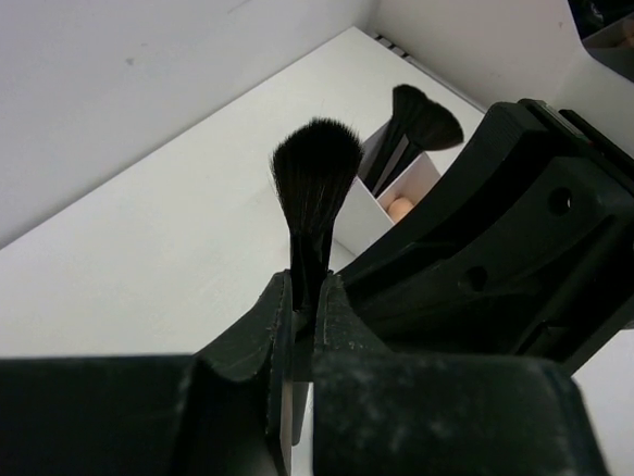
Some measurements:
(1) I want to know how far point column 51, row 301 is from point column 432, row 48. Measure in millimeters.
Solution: ~671 mm
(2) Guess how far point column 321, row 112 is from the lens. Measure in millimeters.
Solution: ~617 mm
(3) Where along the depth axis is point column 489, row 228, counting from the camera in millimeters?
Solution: ~130 mm
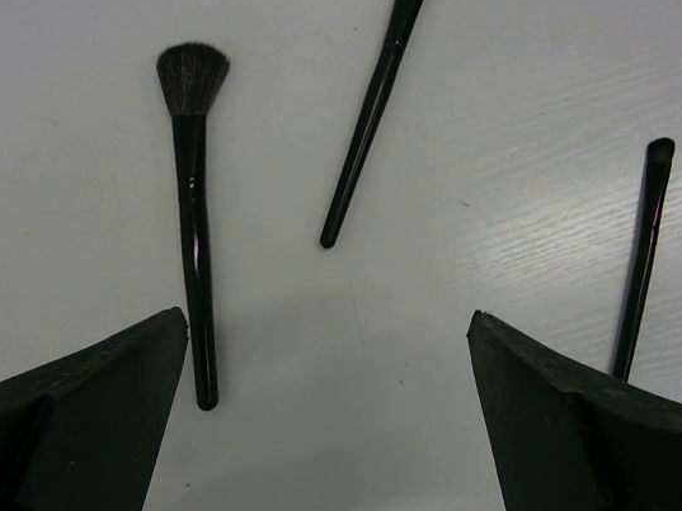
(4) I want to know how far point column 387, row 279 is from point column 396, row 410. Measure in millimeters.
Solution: ~64 mm
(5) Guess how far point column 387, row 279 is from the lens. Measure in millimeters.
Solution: ~247 mm
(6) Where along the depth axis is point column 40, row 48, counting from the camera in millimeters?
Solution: ~286 mm
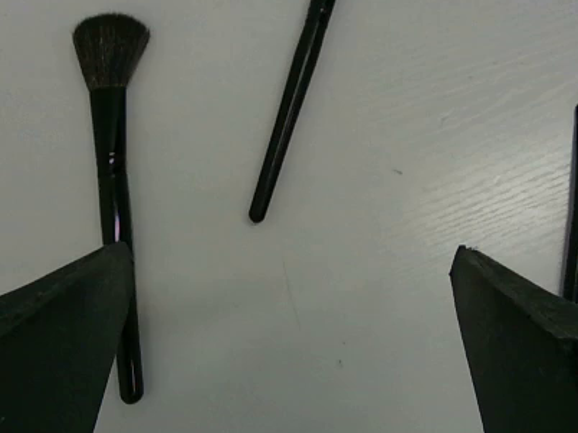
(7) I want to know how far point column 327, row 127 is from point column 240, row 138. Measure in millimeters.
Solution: ~43 mm
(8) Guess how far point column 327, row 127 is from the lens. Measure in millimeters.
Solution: ~273 mm
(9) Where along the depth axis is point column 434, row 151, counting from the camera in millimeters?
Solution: ~265 mm
